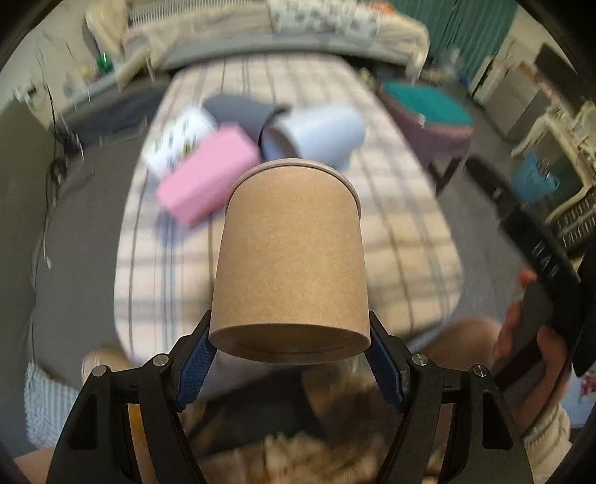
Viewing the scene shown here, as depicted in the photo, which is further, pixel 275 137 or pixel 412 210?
pixel 412 210

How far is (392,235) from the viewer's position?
9.03 inches

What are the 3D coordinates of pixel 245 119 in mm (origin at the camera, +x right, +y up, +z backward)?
(-45, 140, -203)

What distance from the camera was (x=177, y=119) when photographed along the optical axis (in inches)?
7.97

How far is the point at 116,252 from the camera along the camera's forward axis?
0.422 metres

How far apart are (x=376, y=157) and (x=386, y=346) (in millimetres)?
263

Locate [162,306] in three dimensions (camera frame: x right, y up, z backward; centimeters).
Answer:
(-12.2, -4.9, -19.3)

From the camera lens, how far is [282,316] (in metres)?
0.074

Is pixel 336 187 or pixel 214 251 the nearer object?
pixel 336 187

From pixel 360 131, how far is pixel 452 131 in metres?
0.429

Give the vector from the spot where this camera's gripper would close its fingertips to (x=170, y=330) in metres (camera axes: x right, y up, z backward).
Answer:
(-0.111, -0.035, -0.055)

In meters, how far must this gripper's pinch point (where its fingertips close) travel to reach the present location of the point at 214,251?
0.119

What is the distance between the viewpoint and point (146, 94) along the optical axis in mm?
498

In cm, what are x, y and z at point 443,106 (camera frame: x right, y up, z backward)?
(44.1, 42.6, -43.8)

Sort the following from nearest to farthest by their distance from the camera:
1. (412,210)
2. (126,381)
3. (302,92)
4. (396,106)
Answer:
1. (126,381)
2. (412,210)
3. (302,92)
4. (396,106)

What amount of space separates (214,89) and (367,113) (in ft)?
0.912

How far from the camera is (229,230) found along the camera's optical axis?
104 millimetres

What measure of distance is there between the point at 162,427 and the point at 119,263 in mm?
228

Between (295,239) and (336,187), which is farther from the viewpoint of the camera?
(336,187)

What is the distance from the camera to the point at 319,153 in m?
0.203

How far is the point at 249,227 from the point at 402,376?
0.276 feet

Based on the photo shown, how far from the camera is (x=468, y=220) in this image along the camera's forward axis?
33.96 inches

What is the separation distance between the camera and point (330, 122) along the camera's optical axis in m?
0.201

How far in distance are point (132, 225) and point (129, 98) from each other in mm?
649

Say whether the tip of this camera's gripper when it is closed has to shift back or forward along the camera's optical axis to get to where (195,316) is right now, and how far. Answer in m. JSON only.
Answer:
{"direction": "forward", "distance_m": 0.062}

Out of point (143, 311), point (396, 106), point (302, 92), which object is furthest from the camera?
point (396, 106)

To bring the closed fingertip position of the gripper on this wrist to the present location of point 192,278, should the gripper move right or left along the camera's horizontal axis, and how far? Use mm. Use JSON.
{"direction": "left", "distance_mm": 92}
